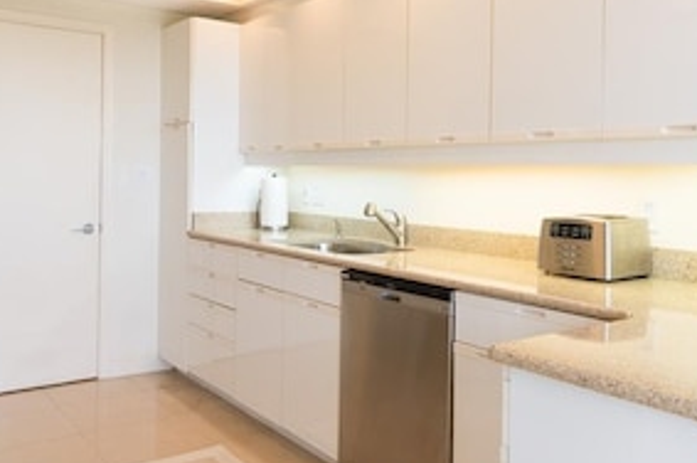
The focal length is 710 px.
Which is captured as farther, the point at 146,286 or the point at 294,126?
the point at 146,286

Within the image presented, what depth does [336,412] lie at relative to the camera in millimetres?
3067

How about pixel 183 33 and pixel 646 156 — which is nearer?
pixel 646 156

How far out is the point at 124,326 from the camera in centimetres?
456

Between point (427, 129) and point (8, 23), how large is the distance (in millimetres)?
2615

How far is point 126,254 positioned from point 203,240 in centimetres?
73

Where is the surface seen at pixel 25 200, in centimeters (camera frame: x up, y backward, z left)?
(20, -417, 186)

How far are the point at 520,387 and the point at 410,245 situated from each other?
80.9 inches

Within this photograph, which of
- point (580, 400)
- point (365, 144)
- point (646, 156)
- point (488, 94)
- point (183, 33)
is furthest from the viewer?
point (183, 33)

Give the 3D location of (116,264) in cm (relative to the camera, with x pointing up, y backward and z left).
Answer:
(-18, -451, 143)

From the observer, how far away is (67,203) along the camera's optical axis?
4.30 metres

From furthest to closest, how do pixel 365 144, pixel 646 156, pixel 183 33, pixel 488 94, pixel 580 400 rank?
pixel 183 33 → pixel 365 144 → pixel 488 94 → pixel 646 156 → pixel 580 400

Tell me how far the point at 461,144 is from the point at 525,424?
149 cm

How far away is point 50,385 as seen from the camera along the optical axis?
170 inches

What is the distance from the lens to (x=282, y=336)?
11.2ft

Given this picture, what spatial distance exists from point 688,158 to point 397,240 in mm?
1702

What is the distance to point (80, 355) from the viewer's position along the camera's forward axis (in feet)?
14.5

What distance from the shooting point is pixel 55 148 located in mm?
4229

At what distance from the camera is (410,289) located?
8.58ft

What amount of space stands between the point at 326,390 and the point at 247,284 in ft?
2.63

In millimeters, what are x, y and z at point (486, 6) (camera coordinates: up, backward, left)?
(869, -2607, -531)

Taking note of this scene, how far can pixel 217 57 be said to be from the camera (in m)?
4.22

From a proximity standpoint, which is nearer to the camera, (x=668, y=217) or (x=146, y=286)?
(x=668, y=217)
